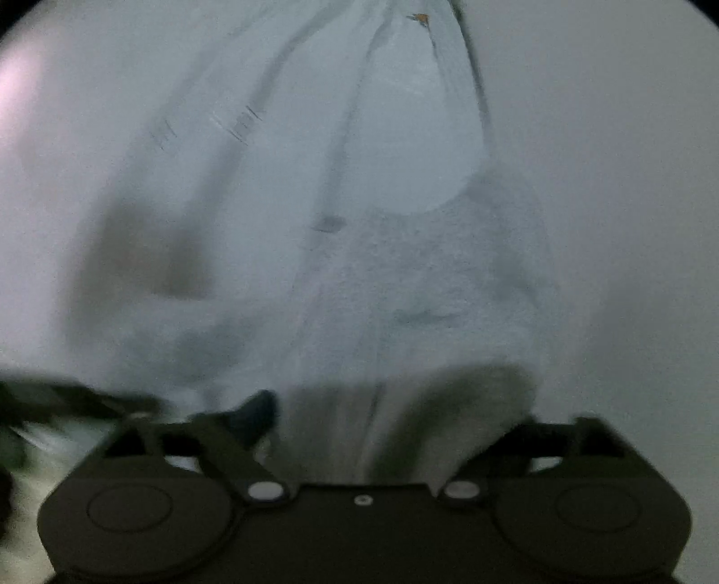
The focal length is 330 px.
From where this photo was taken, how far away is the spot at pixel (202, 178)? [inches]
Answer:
Around 12.7 in
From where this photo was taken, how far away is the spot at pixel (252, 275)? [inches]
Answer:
Around 12.8 in
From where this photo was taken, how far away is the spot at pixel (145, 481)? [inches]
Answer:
Around 1.9 in
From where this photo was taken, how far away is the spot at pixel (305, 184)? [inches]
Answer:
Around 12.6 in
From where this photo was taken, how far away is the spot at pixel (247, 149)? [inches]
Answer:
Around 12.6 in
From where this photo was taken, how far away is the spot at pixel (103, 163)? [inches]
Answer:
Around 12.9 in
